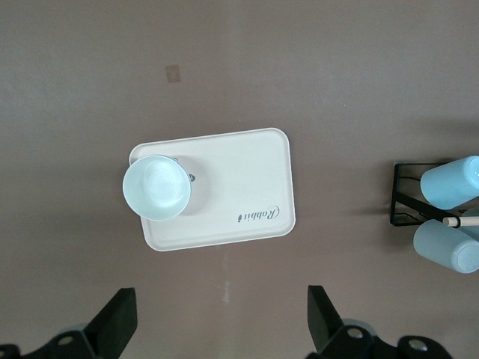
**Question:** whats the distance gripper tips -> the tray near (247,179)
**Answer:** 41.6 cm

